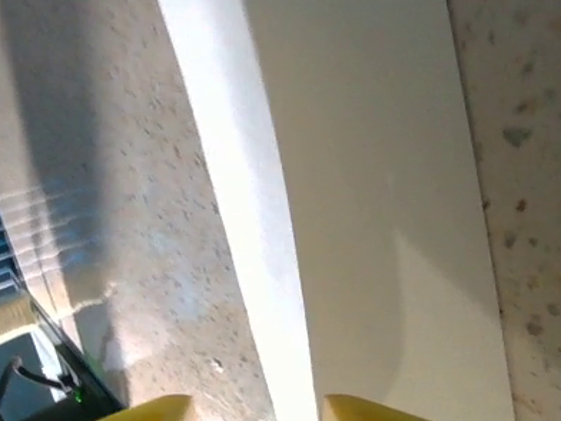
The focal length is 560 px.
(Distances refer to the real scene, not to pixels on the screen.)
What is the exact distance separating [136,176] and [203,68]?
0.284 ft

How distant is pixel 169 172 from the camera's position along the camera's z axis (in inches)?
8.01

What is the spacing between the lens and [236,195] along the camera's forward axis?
16.9cm

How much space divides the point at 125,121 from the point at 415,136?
14.5 centimetres

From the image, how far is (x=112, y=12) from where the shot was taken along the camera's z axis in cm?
19.8

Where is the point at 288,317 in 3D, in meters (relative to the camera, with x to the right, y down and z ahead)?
(0.002, 0.032, 0.168)

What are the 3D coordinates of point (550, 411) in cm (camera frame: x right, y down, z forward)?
(4.9, 3.7, 10.4)

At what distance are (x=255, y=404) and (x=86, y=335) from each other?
26.5 centimetres

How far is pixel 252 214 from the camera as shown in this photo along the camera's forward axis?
0.166 metres

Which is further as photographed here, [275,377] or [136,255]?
[136,255]

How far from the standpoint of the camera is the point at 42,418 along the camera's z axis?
0.427m

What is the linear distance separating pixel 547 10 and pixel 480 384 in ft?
0.237

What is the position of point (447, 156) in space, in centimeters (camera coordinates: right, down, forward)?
(3.0, -1.0, 10.3)

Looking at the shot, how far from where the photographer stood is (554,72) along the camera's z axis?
8.4 cm

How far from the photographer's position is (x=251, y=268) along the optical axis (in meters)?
0.178

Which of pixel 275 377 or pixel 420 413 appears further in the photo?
pixel 275 377

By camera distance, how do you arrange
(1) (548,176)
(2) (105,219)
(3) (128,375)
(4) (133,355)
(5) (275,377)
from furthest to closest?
1. (3) (128,375)
2. (4) (133,355)
3. (2) (105,219)
4. (5) (275,377)
5. (1) (548,176)

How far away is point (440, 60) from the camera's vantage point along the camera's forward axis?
97 mm

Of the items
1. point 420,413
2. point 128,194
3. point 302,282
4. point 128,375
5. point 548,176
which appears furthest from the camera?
point 128,375

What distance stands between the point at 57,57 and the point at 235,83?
0.153 metres

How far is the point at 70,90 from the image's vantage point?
265 millimetres

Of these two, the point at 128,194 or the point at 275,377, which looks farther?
the point at 128,194
